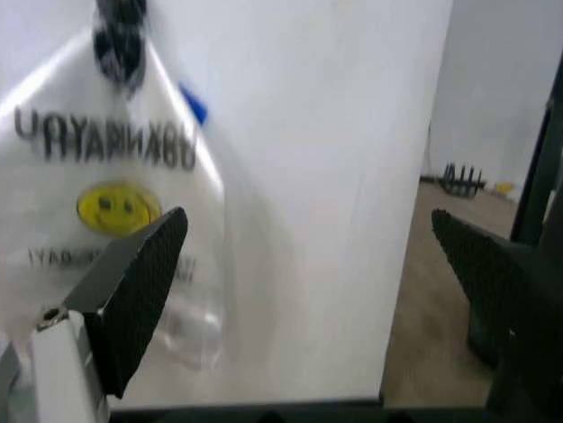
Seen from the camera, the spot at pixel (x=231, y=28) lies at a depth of 43 centimetres.
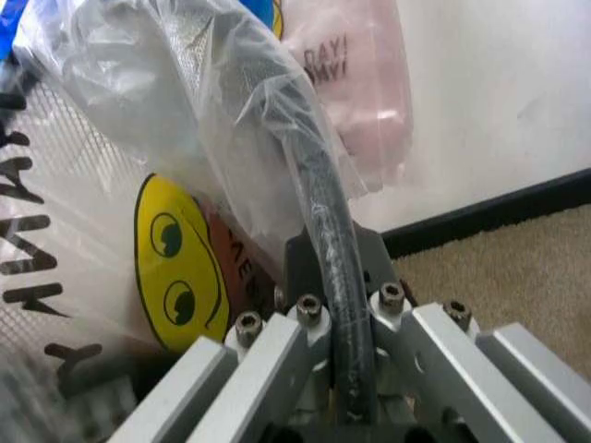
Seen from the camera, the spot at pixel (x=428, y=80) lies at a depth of 38 centimetres.
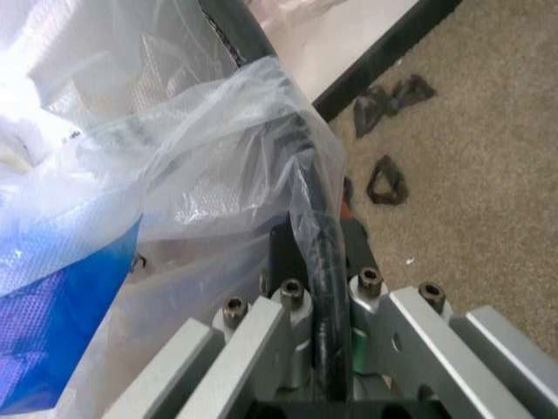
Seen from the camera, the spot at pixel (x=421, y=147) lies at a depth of 41 centimetres.
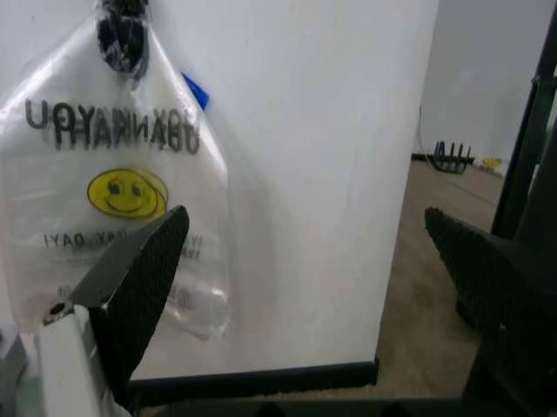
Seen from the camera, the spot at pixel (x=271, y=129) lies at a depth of 49 centimetres.
